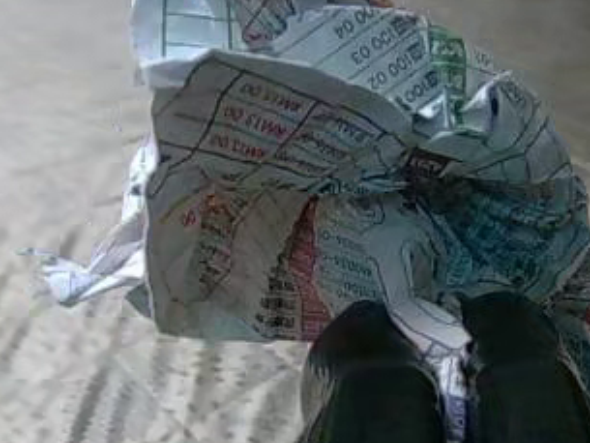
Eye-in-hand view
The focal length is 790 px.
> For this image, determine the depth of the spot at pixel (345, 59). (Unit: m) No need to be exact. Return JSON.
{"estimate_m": 0.10}
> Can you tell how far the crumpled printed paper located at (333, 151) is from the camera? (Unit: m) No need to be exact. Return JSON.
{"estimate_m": 0.11}
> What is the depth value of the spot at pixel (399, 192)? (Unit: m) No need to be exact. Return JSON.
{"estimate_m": 0.11}
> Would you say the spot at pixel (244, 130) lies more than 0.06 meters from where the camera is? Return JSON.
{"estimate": true}
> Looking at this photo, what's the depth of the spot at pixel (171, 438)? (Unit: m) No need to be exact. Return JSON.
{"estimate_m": 0.55}
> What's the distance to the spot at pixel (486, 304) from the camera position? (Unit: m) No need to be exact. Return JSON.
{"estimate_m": 0.10}
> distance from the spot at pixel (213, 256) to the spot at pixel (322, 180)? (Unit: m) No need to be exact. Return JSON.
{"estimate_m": 0.02}
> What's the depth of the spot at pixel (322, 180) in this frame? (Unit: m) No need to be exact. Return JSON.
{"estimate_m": 0.11}
